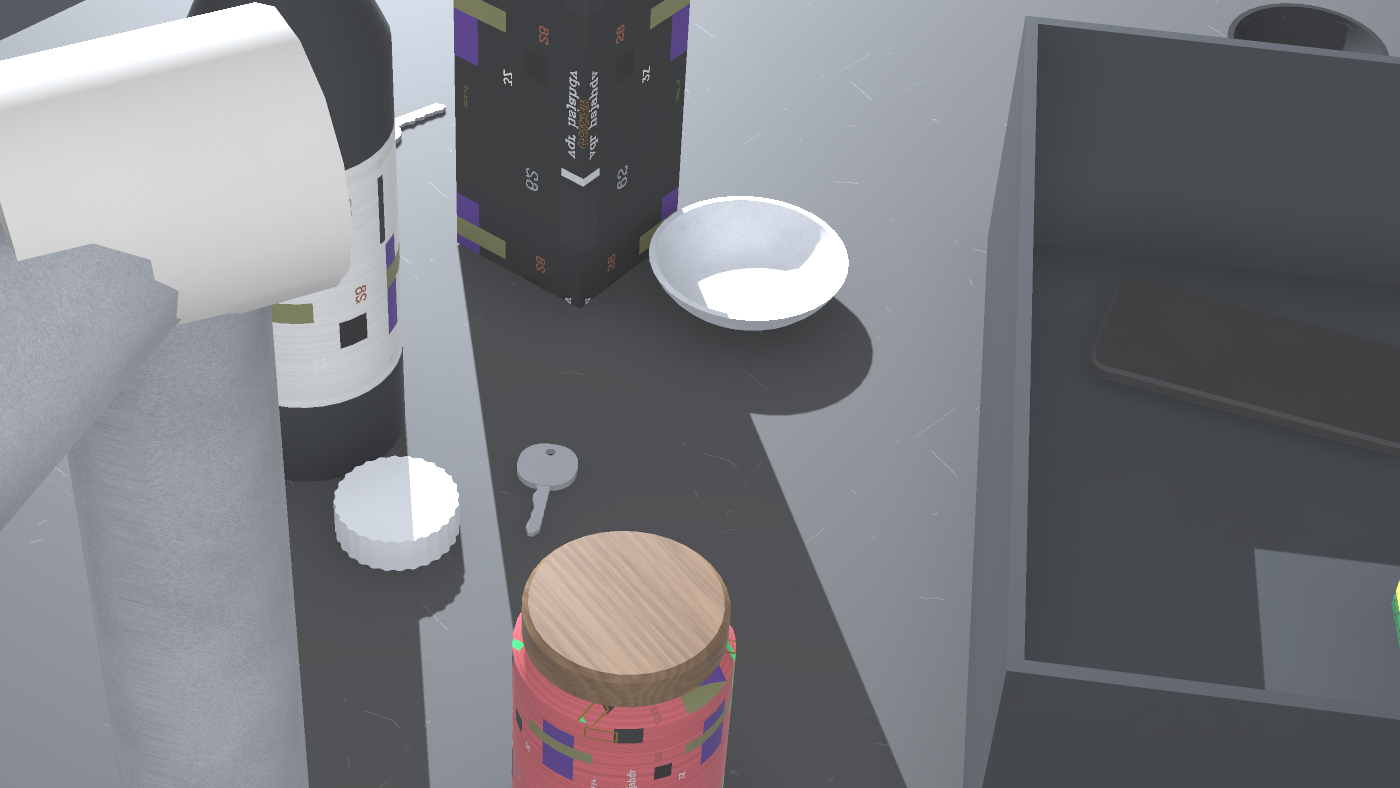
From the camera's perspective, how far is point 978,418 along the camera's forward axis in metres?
1.010

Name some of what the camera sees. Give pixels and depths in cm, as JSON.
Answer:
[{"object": "bowl", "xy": [748, 262], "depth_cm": 107.5}, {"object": "cap", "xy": [396, 513], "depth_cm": 92.7}]

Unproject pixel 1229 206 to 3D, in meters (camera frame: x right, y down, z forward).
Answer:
(0.238, -0.084, 1.072)

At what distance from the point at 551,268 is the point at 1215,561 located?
12.27 inches

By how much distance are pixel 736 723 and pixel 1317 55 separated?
1.278ft

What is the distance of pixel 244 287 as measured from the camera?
18.88 inches

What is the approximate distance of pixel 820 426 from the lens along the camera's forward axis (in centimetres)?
100.1

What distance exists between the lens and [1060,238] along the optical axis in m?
1.095

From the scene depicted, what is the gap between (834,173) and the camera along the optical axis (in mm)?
1136

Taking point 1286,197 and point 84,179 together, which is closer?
point 84,179

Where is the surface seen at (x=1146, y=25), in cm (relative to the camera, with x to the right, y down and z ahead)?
(23.4, -19.3, 124.9)

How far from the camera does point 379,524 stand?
922 mm

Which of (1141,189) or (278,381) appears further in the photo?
(1141,189)

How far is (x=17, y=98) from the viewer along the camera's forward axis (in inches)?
17.97

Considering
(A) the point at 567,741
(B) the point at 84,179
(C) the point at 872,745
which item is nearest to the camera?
(B) the point at 84,179

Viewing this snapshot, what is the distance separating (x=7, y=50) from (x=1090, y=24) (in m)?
0.530

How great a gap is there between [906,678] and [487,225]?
0.297m

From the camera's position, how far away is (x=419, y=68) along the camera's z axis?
3.879ft
